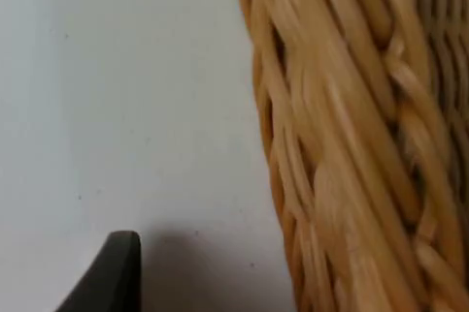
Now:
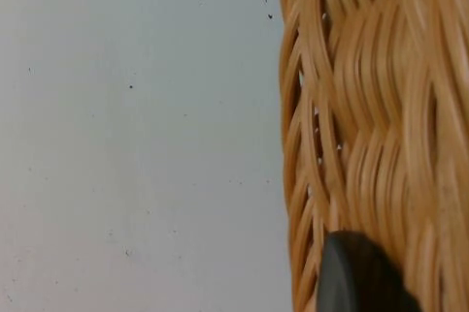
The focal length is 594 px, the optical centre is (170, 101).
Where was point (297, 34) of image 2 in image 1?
moved
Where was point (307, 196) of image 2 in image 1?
moved
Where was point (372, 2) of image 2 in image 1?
moved
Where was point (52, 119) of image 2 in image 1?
out of view
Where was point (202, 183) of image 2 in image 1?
hidden
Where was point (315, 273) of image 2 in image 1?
on the gripper
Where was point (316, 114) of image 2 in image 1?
moved
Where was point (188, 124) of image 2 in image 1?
hidden
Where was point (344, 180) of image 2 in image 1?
moved
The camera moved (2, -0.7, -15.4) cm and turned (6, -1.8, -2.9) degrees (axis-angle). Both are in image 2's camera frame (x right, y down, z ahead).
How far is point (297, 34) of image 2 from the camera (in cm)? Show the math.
Same point in image 1: it moved, so can't triangulate
Estimated depth ≈ 12.7 cm
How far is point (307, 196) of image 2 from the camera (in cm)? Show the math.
Same point in image 1: it moved, so can't triangulate
Estimated depth ≈ 12.5 cm
